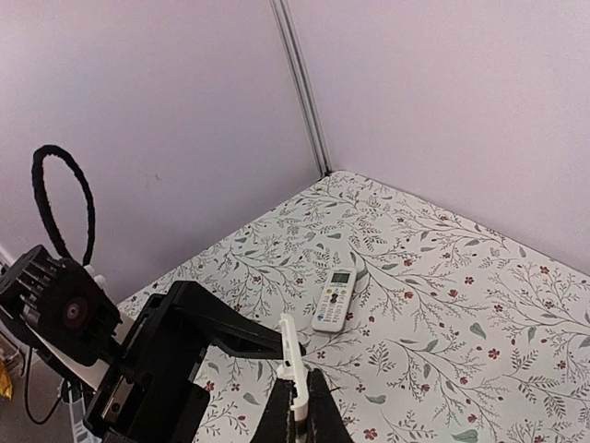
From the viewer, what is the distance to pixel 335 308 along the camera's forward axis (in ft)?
1.568

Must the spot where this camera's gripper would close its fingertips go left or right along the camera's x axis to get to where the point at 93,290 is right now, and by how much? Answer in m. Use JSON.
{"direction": "left", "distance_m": 0.094}

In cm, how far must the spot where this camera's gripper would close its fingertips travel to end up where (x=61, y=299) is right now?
10.1

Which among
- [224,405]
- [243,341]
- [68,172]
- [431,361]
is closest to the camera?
[243,341]

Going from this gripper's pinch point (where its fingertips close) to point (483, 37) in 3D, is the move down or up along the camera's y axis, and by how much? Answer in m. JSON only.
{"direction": "up", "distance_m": 0.332}

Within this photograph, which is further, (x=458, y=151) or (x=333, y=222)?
(x=333, y=222)

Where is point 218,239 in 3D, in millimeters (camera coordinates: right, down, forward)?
(-210, 54, 825)

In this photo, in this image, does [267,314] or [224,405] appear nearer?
[224,405]

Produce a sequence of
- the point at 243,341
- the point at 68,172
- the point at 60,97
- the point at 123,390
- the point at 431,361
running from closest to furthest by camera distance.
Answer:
the point at 123,390
the point at 243,341
the point at 431,361
the point at 60,97
the point at 68,172

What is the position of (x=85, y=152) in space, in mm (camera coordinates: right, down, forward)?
(-449, -141, 555)

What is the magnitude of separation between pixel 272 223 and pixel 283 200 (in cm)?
16.6

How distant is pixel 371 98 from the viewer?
0.648m

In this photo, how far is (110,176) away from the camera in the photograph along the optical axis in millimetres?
604

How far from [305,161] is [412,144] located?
35.7 cm

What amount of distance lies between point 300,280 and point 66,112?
23.21 inches

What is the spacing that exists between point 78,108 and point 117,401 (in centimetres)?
61.1

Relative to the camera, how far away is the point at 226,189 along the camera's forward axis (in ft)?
2.588

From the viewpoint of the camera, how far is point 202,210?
76.9 centimetres

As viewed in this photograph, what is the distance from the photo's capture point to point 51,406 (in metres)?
0.427

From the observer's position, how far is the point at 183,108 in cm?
65.3

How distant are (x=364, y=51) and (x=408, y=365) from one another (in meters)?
0.587

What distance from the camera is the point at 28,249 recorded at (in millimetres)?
527

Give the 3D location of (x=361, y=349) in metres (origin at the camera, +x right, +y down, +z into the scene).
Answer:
(0.096, 0.191, 0.429)

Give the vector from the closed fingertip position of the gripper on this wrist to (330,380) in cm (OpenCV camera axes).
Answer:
(4.7, 17.4, 30.7)

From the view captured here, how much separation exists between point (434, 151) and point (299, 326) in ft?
1.388

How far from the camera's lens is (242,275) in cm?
63.4

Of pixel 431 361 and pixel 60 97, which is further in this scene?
pixel 60 97
